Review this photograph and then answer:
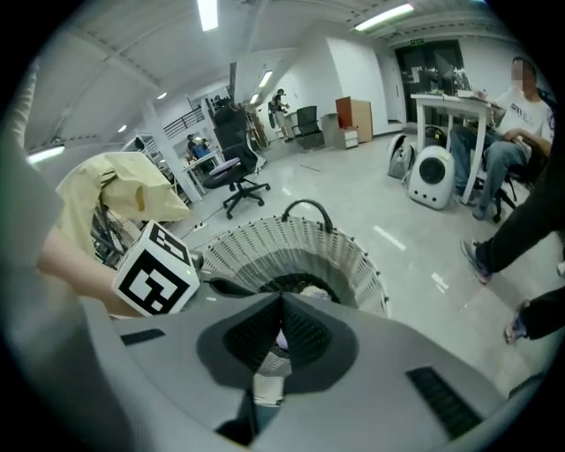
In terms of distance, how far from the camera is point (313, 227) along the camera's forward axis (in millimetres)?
307

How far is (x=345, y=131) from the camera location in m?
1.965

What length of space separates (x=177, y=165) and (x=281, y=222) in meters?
3.427

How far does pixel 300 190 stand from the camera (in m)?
1.402

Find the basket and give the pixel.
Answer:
[353, 252]

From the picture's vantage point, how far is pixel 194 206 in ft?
8.128

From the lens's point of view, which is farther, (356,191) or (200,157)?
(200,157)

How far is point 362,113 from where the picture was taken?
196.5cm

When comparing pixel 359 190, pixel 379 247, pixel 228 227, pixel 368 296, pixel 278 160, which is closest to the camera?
pixel 368 296

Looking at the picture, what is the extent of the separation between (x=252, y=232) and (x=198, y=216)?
77.69 inches

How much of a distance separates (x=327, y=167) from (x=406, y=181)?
104.6cm

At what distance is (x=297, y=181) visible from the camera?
1.610 m

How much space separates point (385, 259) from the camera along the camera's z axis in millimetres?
568

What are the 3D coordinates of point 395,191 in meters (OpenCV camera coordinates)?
(0.920, -0.308, 0.915)

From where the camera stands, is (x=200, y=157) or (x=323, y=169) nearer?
(x=323, y=169)

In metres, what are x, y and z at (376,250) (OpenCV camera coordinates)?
(0.482, 0.121, 0.622)

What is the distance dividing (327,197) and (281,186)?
2.334 ft

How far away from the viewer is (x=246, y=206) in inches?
60.05
